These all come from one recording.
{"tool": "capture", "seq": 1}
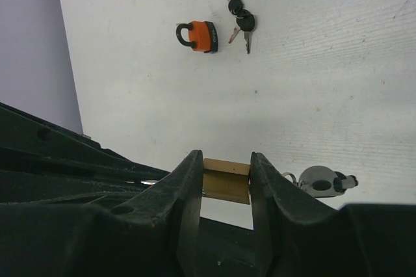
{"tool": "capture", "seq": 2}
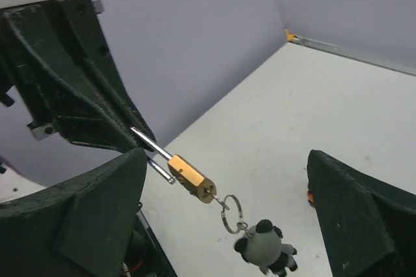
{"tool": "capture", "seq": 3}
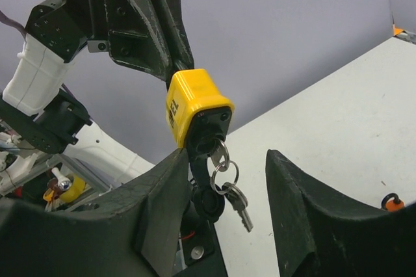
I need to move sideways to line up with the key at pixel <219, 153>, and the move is 0.4 cm to the left.
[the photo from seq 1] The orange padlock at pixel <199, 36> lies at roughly 40.5 cm from the camera.
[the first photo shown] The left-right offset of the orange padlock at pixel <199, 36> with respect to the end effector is 4.3 cm to the left.
